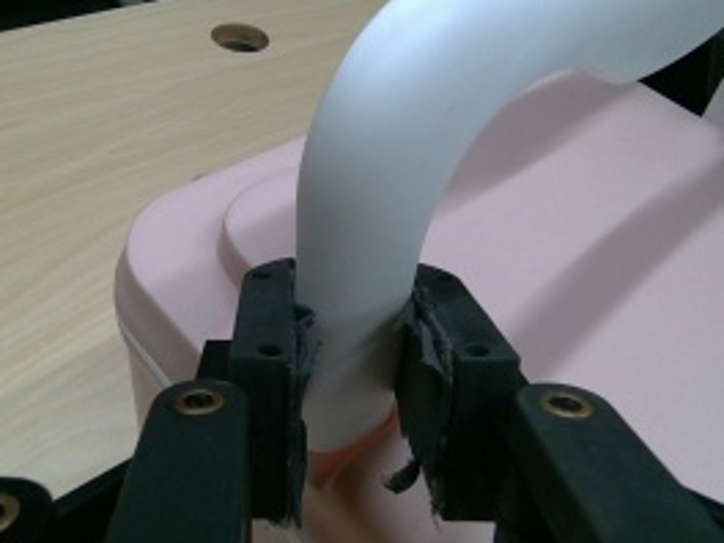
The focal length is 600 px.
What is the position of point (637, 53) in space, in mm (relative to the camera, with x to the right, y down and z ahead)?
(42, -33, 96)

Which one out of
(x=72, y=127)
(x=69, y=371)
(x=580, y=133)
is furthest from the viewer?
(x=72, y=127)

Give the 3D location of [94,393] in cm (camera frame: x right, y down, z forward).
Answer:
(-12.3, 5.6, 25.9)

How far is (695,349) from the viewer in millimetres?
153

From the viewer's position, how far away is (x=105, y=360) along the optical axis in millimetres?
272

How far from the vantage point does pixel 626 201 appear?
7.57 inches

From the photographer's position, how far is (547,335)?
14.5 cm

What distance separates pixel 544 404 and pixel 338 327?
31 millimetres

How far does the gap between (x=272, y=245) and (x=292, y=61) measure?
15.85 inches

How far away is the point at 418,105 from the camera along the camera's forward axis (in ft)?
0.253

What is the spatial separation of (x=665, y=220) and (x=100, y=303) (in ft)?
0.819

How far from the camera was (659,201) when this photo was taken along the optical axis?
196 millimetres

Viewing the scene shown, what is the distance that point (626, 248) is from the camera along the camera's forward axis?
17.8 centimetres

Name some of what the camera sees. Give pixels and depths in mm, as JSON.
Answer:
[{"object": "lid", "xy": [607, 270], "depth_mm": 171}, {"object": "handle", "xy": [426, 105], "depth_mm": 78}]

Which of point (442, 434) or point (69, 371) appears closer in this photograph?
point (442, 434)

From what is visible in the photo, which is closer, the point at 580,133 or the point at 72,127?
the point at 580,133

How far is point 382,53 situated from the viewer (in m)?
0.077

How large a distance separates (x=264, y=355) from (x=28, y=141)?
1.184ft
